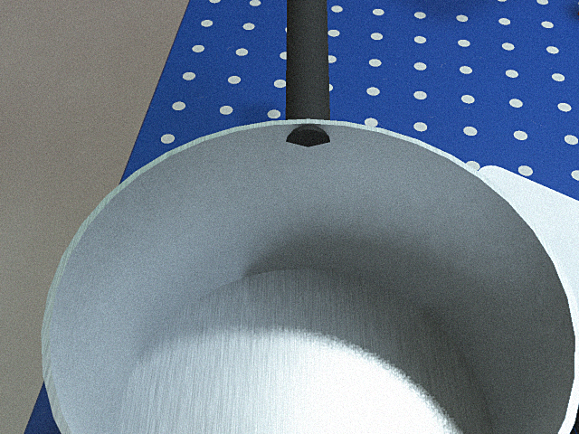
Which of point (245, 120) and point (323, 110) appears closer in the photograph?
point (323, 110)

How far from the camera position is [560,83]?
532 millimetres

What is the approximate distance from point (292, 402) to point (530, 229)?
0.149 m

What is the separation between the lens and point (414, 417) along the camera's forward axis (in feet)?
1.152

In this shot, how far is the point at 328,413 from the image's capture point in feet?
1.155

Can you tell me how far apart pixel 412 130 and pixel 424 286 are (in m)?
0.154

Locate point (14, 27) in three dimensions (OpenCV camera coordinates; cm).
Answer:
(-80.6, -55.5, 204.8)

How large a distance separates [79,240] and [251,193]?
0.335 ft

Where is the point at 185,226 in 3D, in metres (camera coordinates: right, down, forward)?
(-0.052, 0.005, 0.351)

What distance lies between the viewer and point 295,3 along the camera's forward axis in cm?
37.1

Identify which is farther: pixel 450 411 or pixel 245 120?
pixel 245 120

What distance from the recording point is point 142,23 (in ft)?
6.785

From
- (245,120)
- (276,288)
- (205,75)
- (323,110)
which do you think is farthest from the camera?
(205,75)

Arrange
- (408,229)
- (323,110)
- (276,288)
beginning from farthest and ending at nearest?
(276,288) → (408,229) → (323,110)

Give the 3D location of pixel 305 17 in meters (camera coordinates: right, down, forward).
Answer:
(0.008, -0.104, 0.364)

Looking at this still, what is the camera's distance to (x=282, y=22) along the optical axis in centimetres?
58.1

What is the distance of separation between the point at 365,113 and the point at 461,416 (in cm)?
23.7

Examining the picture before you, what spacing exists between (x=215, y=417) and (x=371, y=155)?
0.497ft

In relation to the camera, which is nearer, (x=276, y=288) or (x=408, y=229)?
(x=408, y=229)

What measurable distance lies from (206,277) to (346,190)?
93mm

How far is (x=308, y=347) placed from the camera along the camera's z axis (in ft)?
1.235

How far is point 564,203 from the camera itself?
0.451 meters

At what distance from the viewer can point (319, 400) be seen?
1.170 feet
